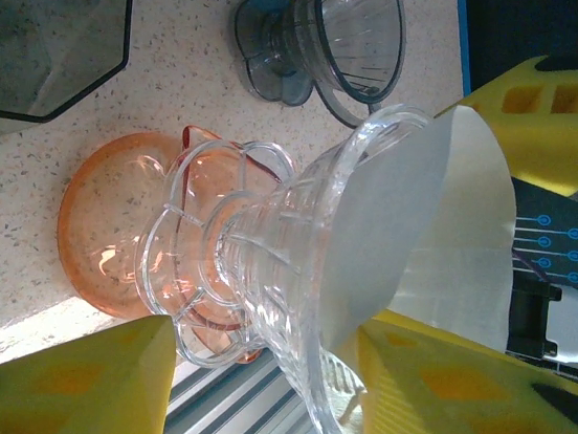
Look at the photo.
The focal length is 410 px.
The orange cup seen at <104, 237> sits 225 mm from the camera.
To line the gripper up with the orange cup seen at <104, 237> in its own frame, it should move 87 mm left and 53 mm down.
